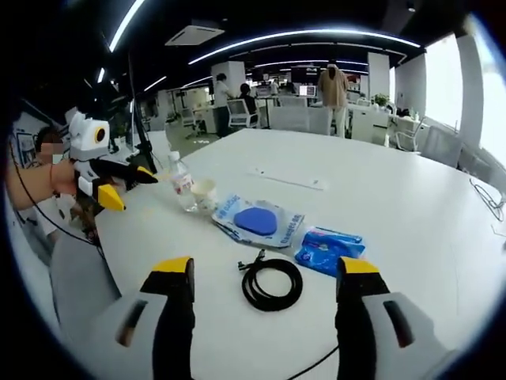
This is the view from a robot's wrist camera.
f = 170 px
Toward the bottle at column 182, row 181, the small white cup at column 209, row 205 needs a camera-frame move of 7.6 cm to the left, 6.1 cm up and 0.9 cm back.
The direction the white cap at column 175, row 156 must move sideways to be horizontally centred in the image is right.
